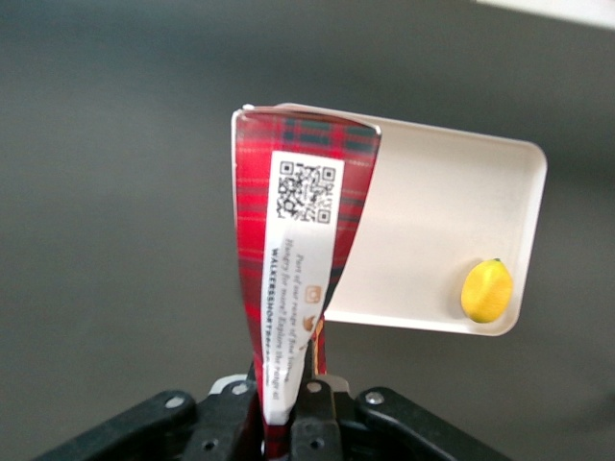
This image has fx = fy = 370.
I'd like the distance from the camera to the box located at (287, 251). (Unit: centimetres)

9.8 cm.

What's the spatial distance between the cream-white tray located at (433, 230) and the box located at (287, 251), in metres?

0.434 m.

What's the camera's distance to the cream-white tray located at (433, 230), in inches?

19.6 in.

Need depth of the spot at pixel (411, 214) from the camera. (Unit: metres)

0.492 m.

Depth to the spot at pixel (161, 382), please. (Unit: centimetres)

48.4 cm.

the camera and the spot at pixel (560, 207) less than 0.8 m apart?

Yes.

